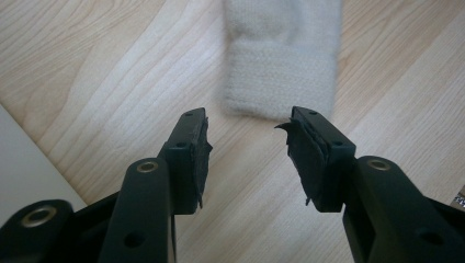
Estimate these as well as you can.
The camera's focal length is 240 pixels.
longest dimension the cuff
0.079 m
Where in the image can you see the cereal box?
not in frame
